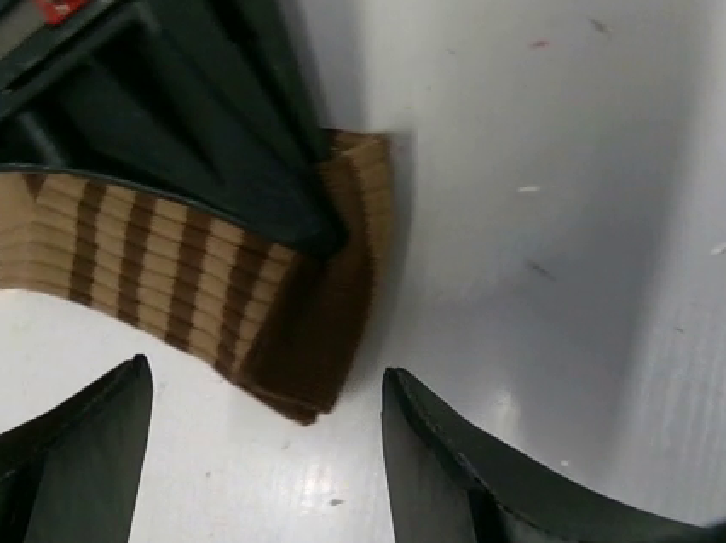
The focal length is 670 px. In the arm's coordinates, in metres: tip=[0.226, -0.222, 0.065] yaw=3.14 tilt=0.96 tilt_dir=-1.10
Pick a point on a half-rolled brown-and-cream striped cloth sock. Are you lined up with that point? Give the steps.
Half-rolled brown-and-cream striped cloth sock: at (273, 317)
Spot straight below the gripper: (361, 355)
Gap right in the image ≈ -0.023 m
Gap up in the image ≈ 0.010 m
Image right, in the arm's axes = (cos(yaw), sin(yaw)) = (cos(3.14), sin(3.14)) = (-1.000, 0.002)
Image up, in the arm's axes = (-sin(yaw), cos(yaw)) = (-0.002, -1.000)
Move = gap right · image right + gap up · image up = -0.023 · (-1.000, 0.002) + 0.010 · (-0.002, -1.000) = (0.023, -0.010) m
Goal = tip + move = (0.226, -0.222) + (0.023, -0.010) = (0.249, -0.232) m
Distance to move = √(0.023² + (-0.010)²) = 0.025 m
Lined up (within 0.02 m)? 0.025 ≥ 0.02, so no
